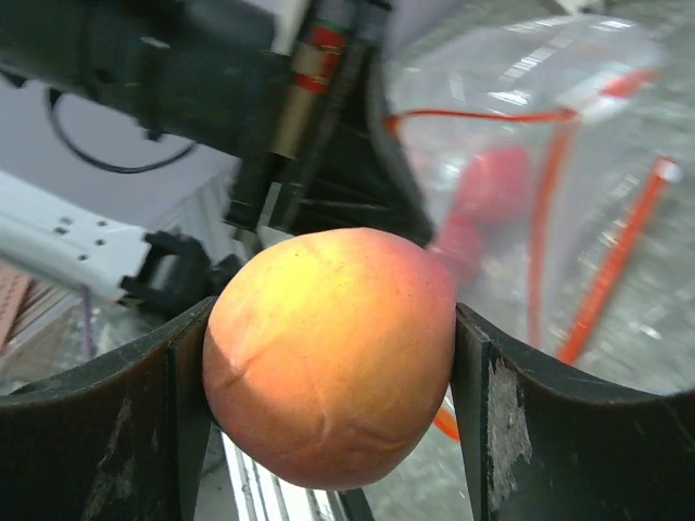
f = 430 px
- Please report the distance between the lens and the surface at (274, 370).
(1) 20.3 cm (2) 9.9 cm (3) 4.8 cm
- 2
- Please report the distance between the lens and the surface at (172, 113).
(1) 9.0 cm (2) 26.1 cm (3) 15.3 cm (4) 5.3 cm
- 3
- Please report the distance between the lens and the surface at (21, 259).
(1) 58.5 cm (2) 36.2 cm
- 2
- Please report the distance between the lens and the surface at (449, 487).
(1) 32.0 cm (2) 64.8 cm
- 1
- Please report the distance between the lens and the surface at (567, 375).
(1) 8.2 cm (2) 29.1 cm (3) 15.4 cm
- 1
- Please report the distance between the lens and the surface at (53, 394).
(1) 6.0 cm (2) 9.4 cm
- 1
